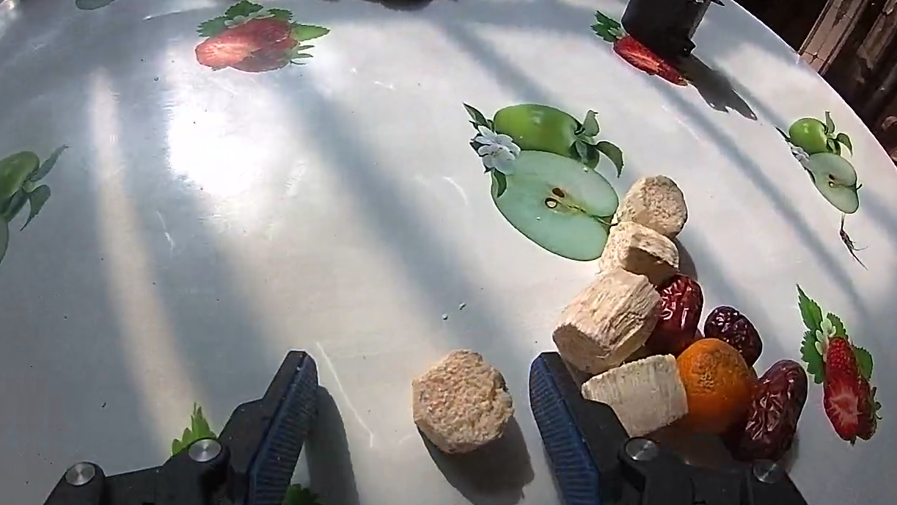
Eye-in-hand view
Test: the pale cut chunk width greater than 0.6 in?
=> Yes.
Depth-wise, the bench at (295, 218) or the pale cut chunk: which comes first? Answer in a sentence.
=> That would be the pale cut chunk.
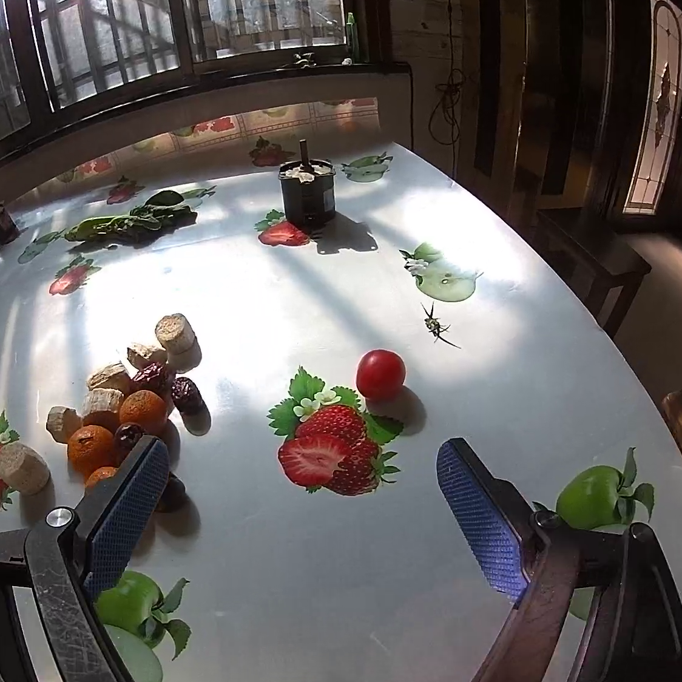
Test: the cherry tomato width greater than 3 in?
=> No.
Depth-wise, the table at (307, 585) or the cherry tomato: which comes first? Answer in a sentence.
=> That would be the table.
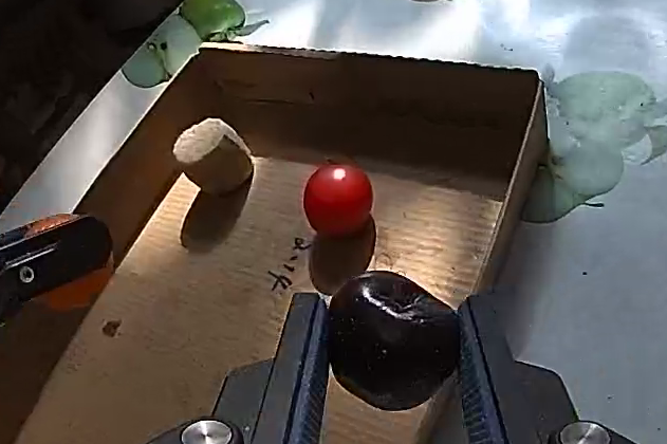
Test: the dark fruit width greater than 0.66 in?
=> Yes.
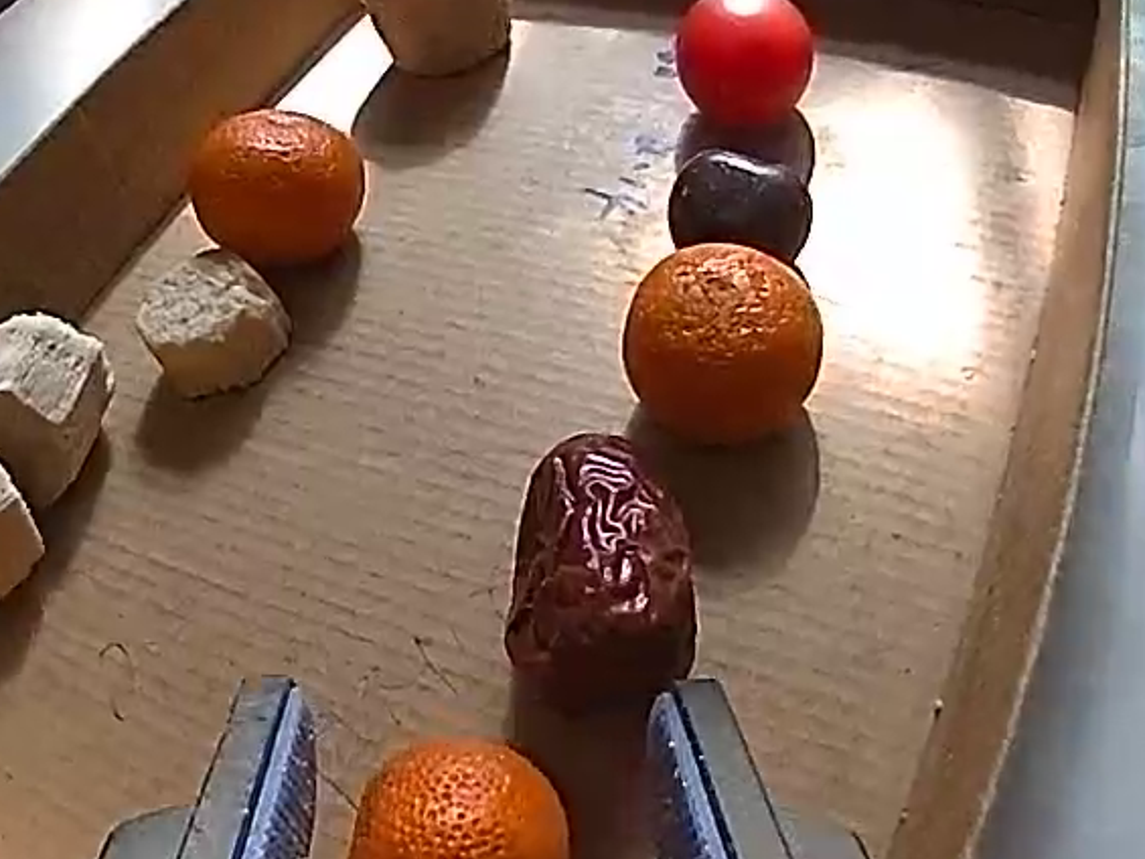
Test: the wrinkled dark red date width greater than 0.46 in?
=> Yes.
